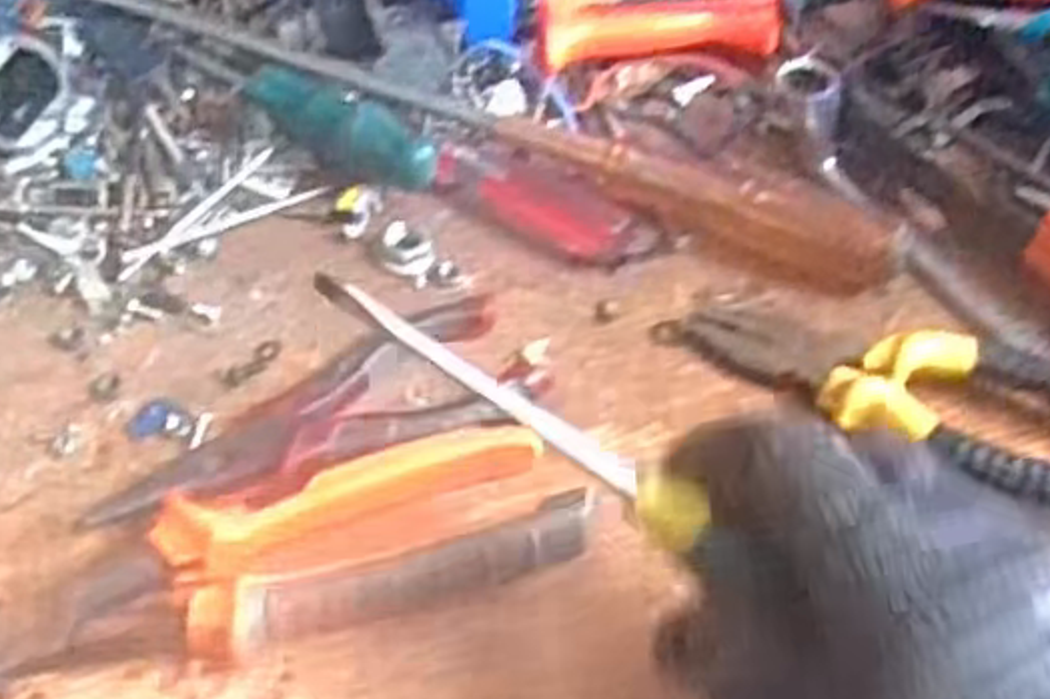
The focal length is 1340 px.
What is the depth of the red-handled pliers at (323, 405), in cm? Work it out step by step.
Opposite edges: (78, 527), (497, 410)
Physical size across the line of sight ≈ 14.8 cm
Size in the image = √((497 − 78)² + (527 − 410)²) = 435 px
Distance from the camera = focal length × physical size / size in the image = 1340 × 14.8 / 435 = 45.6 cm
